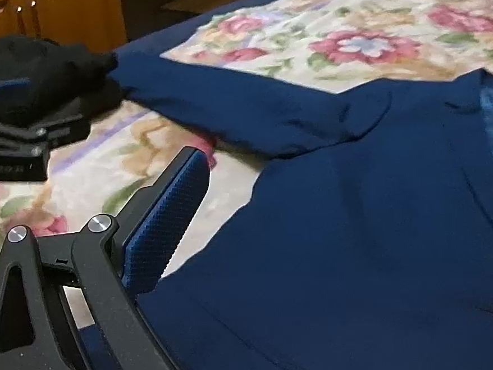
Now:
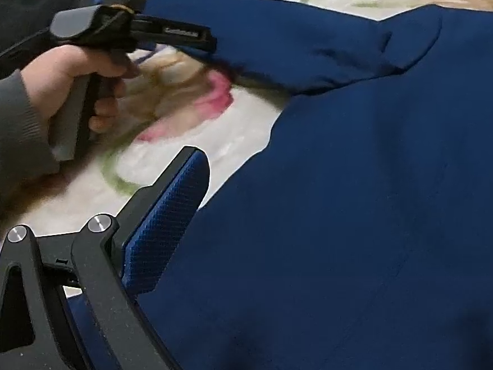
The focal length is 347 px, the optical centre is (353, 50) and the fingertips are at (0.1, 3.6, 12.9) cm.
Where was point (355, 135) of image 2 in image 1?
[322, 191]
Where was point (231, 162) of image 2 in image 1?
[220, 214]
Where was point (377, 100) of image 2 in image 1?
[339, 163]
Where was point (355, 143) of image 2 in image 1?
[322, 197]
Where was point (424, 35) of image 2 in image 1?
[377, 106]
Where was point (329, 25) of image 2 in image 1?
[295, 97]
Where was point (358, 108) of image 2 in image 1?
[323, 169]
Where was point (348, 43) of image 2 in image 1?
[312, 114]
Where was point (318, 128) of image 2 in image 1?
[291, 187]
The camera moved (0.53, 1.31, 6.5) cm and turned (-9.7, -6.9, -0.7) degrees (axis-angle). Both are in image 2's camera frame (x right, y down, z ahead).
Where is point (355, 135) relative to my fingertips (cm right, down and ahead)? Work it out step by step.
Match in image 1: (322, 191)
Lens distortion: too large to triangulate
Depth by eye ≈ 24.7 cm
Right of the camera = (x − centre x) × depth ÷ focal length = (355 − 353) × 24.7 ÷ 347 = 0.1 cm
Down from the camera = (y − centre y) × depth ÷ focal length = (135 − 50) × 24.7 ÷ 347 = 6.1 cm
From the fingertips = (right, down, depth) − fingertips = (0.1, 6.1, 24.7) − (0.1, 3.6, 12.9) = (0.0, 2.5, 11.8) cm
If I closed now, would that point be between the fingertips? no
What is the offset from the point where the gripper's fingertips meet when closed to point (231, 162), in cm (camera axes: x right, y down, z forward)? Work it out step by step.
Match in image 1: (220, 214)
Lens distortion: too large to triangulate
Depth by eye ≈ 24.9 cm
Right of the camera ≈ -9.5 cm
Down from the camera ≈ 8.7 cm
From the fingertips = (right, down, depth) − fingertips = (-9.5, 8.7, 24.9) − (0.1, 3.6, 12.9) = (-9.6, 5.1, 12.0) cm
If I closed now, would that point be between the fingertips? no
